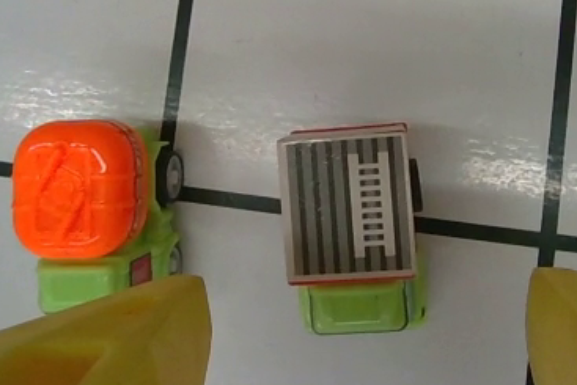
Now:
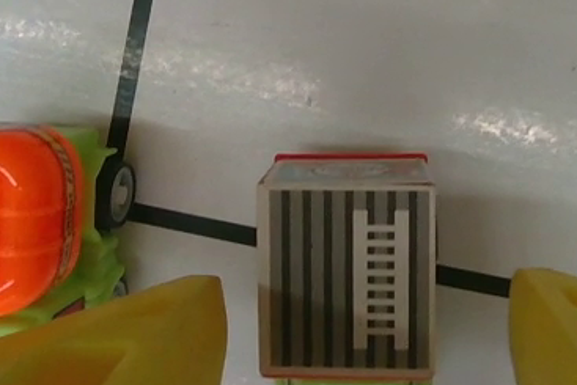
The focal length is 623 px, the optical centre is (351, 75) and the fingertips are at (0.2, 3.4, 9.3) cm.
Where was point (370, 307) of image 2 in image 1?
[365, 225]
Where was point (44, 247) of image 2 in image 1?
[125, 203]
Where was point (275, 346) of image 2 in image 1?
[298, 261]
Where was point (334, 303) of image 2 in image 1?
[338, 225]
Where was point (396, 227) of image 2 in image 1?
[380, 164]
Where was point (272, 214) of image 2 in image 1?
[289, 163]
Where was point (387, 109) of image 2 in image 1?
[374, 96]
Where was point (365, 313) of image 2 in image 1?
[362, 230]
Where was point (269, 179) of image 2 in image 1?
[285, 139]
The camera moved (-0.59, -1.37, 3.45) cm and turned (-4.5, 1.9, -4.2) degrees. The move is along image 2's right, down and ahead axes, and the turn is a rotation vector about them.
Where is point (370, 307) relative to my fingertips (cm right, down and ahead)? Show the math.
Same point in image 1: (365, 225)
Lens distortion: small
Corrected for the turn = (365, 225) rotated by (4.5, -1.9, 4.2) degrees = (335, 174)
Disparity in y = 174 - 307 = -133 px
Pixels from centre = 174 - 75 = 99 px
Depth = (focal length * move down - pixels from centre * move ahead) / disparity = (623 * (-1.37) - 99 * 3.45) / (-133) = (-853.51 - 341.55) / (-133) = -1195.06 / (-133) = 9.0 cm
Right of the camera = (x - centre x) * depth / focal length = (370 - 351) * 9.0 / 623 = 0.3 cm
Down from the camera = (y - centre y) * depth / focal length = (307 - 75) * 9.0 / 623 = 3.4 cm
Offset = (right, down, depth) - fingertips = (0.3, 3.4, 9.0) - (0.2, 3.4, 9.3) = (0.1, 0.0, -0.3) cm
Would the fingertips close on that exact spot? yes
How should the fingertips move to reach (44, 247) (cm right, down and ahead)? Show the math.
Same point in image 1: (125, 203)
Lens distortion: small
Corrected for the turn = (125, 203) rotated by (4.5, -1.9, 4.2) degrees = (97, 136)
Disparity in y = 136 - 247 = -111 px
Pixels from centre = 136 - 75 = 61 px
Depth = (focal length * move down - pixels from centre * move ahead) / disparity = (623 * (-1.37) - 61 * 3.45) / (-111) = (-853.51 - 210.45) / (-111) = -1063.96 / (-111) = 9.6 cm
Right of the camera = (x - centre x) * depth / focal length = (44 - 351) * 9.6 / 623 = -4.7 cm
Down from the camera = (y - centre y) * depth / focal length = (247 - 75) * 9.6 / 623 = 2.7 cm
Offset = (right, down, depth) - fingertips = (-4.7, 2.7, 9.6) - (0.2, 3.4, 9.3) = (-4.9, -0.7, 0.3) cm
Would the fingertips close on that exact spot? maybe
